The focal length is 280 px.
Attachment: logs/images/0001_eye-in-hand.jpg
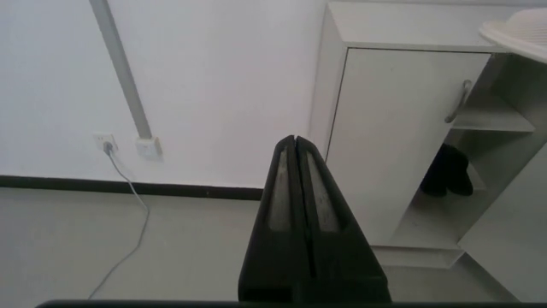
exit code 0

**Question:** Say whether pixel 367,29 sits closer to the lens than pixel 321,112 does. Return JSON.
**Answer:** {"value": true}

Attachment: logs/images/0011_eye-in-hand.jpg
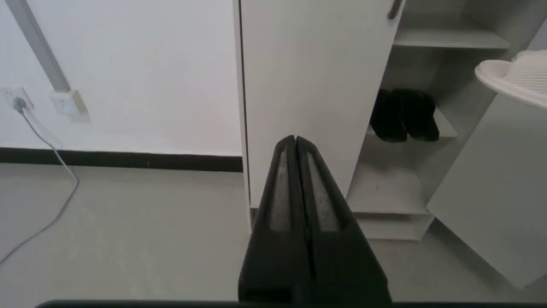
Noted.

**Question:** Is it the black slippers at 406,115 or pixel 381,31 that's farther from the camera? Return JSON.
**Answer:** {"value": "black slippers at 406,115"}

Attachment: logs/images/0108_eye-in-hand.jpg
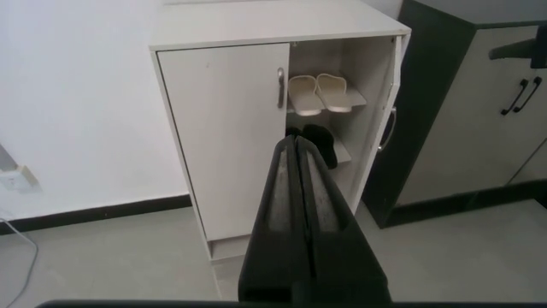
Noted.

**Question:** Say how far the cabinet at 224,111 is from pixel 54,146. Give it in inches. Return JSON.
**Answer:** {"value_in": 28.7}

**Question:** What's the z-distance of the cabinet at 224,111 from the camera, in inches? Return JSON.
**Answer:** {"value_in": 26.4}

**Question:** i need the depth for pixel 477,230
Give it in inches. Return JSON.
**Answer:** {"value_in": 49.4}

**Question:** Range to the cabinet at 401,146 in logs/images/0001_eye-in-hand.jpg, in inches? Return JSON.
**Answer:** {"value_in": 27.1}

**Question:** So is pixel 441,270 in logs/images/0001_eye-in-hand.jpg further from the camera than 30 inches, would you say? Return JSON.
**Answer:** {"value": true}

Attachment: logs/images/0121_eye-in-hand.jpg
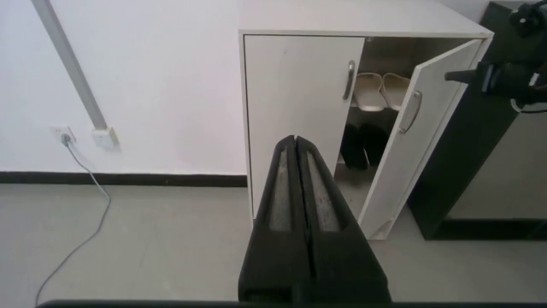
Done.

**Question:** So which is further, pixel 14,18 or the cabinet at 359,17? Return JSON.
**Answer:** {"value": "pixel 14,18"}

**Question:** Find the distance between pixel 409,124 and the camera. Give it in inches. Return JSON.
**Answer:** {"value_in": 26.4}

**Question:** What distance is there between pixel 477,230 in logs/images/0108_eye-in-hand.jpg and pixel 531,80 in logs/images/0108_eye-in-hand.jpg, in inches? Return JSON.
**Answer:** {"value_in": 27.9}

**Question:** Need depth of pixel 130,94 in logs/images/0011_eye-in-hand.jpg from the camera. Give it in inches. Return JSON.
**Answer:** {"value_in": 37.2}

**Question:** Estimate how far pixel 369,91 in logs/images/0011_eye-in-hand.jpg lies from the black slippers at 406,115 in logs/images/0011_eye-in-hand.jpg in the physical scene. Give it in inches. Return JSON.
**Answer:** {"value_in": 10.6}

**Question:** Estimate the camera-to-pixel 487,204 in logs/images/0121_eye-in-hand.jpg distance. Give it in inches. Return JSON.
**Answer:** {"value_in": 41.3}

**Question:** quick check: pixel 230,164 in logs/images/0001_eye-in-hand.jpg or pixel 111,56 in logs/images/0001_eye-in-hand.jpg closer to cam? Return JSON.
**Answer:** {"value": "pixel 111,56 in logs/images/0001_eye-in-hand.jpg"}

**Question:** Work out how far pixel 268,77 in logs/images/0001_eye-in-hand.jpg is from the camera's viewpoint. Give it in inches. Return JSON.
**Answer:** {"value_in": 36.0}

